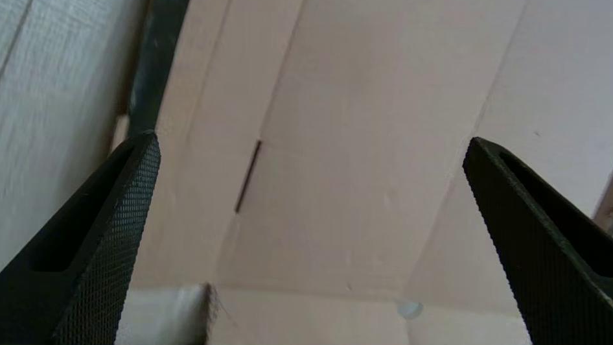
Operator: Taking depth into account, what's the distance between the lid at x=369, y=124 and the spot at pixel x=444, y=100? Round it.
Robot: ~6 cm
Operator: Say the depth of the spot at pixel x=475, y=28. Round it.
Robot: ~27 cm
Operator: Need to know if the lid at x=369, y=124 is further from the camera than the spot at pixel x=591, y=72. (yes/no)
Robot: no
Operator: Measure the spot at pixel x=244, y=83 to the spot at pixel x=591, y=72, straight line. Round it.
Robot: ~25 cm
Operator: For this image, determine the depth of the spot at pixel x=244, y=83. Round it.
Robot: ~21 cm
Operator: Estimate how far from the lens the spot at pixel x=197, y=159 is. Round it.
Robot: ~21 cm
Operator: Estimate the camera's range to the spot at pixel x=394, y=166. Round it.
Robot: ~27 cm
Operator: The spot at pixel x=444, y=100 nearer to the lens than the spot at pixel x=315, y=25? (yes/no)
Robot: no
